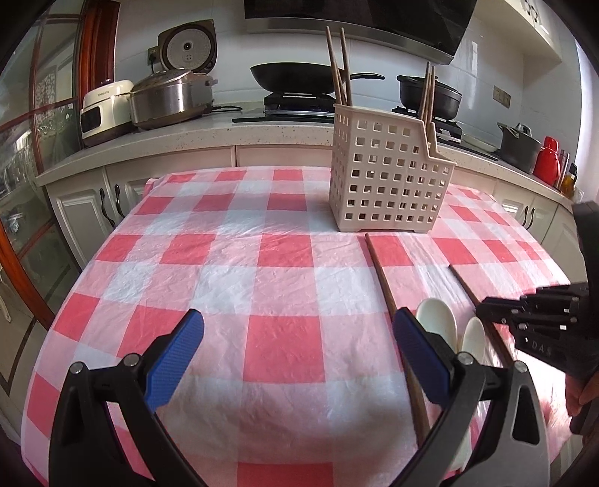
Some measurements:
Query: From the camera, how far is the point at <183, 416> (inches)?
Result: 4.2 in
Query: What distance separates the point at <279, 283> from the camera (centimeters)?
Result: 21.2 cm
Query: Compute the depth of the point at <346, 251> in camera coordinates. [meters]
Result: 0.254 m
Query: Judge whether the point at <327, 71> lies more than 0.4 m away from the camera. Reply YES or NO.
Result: YES
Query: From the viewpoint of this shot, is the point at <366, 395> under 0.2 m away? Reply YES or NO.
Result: YES
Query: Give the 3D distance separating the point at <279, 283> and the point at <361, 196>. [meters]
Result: 0.134 m
